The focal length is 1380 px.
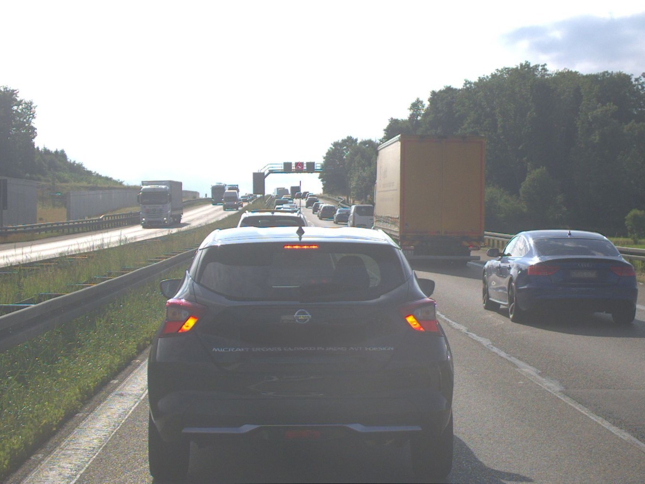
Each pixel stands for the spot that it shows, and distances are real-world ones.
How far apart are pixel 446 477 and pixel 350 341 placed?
3.24ft

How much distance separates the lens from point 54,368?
11.4 m

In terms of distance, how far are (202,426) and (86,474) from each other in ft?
3.73

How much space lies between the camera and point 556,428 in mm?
10125

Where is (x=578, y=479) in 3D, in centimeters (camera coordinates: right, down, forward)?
(151, 139, 813)

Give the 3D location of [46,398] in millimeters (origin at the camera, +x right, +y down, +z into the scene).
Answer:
(-1981, 1112, 9945)

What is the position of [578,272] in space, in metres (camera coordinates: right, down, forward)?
(3.61, 0.43, 19.46)

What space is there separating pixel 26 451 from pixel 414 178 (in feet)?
107

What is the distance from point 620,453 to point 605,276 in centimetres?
1092

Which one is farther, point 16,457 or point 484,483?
point 16,457

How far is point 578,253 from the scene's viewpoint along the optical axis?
19.5m

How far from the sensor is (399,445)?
749cm

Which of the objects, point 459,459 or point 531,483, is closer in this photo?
point 531,483

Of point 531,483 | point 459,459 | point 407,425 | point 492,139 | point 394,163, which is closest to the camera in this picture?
point 407,425

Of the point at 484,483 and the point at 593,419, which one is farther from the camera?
the point at 593,419

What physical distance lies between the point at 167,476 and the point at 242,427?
0.50 meters

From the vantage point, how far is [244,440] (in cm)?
737

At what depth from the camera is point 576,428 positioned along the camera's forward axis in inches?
398

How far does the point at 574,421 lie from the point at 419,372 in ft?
11.0

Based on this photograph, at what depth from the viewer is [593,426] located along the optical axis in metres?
10.2

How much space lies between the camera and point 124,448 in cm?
919

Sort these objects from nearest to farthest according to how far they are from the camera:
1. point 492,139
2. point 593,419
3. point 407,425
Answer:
point 407,425 < point 593,419 < point 492,139

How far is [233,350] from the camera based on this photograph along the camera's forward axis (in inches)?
298
